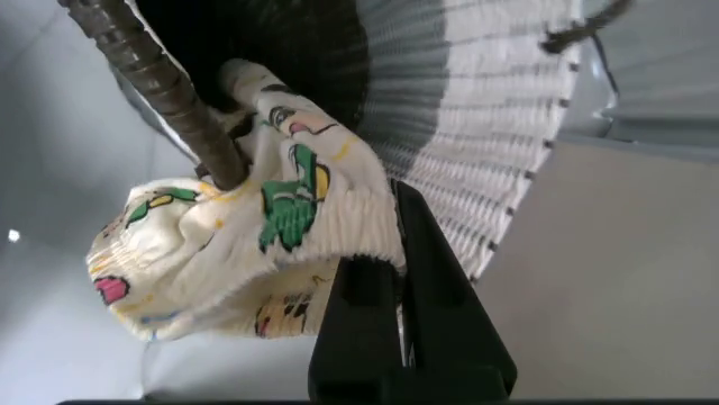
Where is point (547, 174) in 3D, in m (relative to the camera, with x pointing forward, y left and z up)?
(0.978, -0.514, 0.077)

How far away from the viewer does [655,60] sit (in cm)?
100.8

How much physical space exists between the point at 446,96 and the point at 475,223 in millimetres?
166

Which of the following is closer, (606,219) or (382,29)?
(382,29)

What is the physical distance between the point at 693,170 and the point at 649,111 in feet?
1.375

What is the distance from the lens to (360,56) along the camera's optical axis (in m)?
0.536

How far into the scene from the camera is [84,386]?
1.906 ft

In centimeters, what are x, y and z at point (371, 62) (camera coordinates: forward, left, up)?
(52.8, -2.0, 20.5)

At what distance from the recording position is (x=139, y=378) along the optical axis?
621 millimetres

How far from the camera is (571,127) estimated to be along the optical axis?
3.697ft

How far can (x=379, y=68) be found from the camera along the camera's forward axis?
51.7 cm

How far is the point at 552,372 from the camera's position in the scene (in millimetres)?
762

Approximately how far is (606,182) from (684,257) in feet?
0.760

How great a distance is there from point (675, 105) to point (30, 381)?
1603 millimetres

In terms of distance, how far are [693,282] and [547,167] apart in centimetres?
40.9

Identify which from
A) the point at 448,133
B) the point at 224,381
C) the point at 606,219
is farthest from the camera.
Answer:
the point at 606,219

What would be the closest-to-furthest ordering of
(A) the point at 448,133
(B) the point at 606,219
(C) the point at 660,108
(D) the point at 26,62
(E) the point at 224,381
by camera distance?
(A) the point at 448,133
(D) the point at 26,62
(E) the point at 224,381
(B) the point at 606,219
(C) the point at 660,108

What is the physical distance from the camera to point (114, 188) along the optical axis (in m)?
0.543

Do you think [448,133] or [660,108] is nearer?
[448,133]

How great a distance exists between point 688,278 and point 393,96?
69.1 cm

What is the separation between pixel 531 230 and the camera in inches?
37.04

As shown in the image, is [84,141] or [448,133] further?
[84,141]

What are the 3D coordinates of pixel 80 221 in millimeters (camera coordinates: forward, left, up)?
(531, 409, -26)
